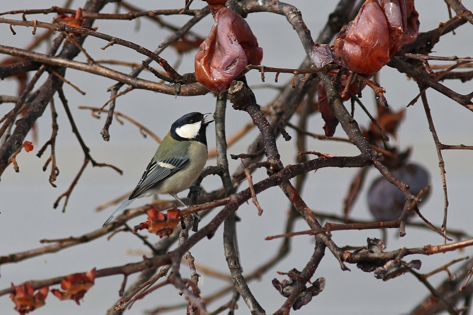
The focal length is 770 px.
Work out how far the thin twig at (440, 161) is from the glossy wrinkled fruit skin at (226, 51).
That's roughly 0.205 m.
Is the glossy wrinkled fruit skin at (226, 51) small enough across to fit a 0.03 m opening?
Nope
Any idea how wide the thin twig at (440, 161) is?
Roughly 0.003 m.
